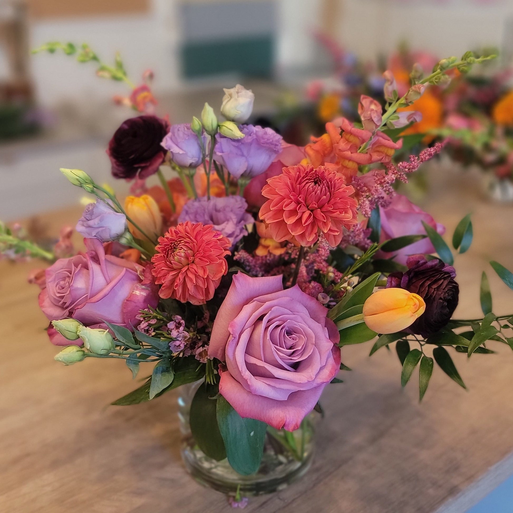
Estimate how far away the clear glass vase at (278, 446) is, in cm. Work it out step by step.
Edge pixels: (181, 434), (314, 434)
Actual size ≈ 15.8 cm
Size in pixels = 314 - 181 = 133 px
Focal length ≈ 520 px
Depth = focal length * actual size / size in pixels = 520 * 15.8 / 133 = 61.8 cm
